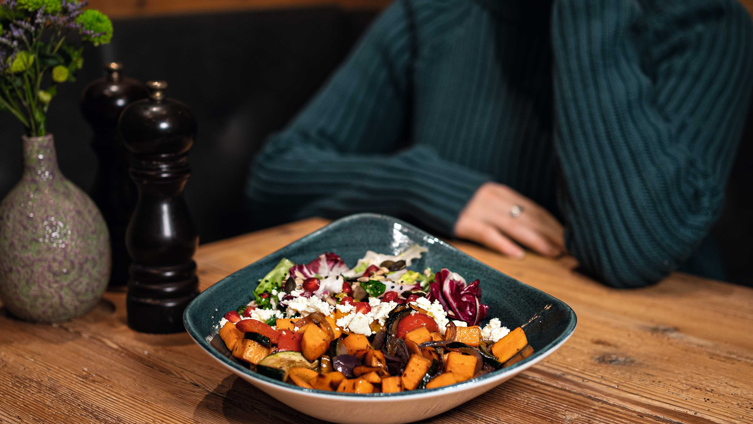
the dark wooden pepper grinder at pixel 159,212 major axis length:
18.9 cm
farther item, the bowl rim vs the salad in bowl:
The salad in bowl
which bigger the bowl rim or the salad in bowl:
The bowl rim
